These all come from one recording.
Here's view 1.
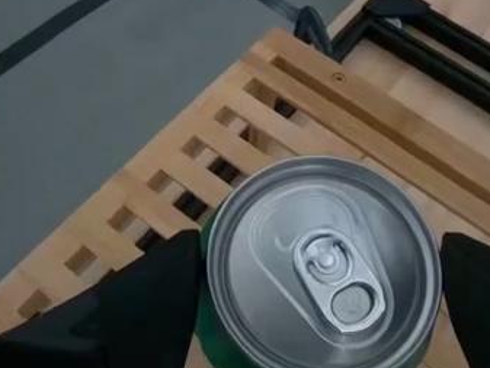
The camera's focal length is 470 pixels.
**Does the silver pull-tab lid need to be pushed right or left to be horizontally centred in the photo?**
Left.

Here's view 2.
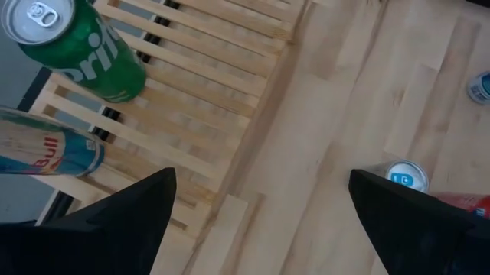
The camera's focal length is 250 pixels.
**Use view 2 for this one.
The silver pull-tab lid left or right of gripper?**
Left.

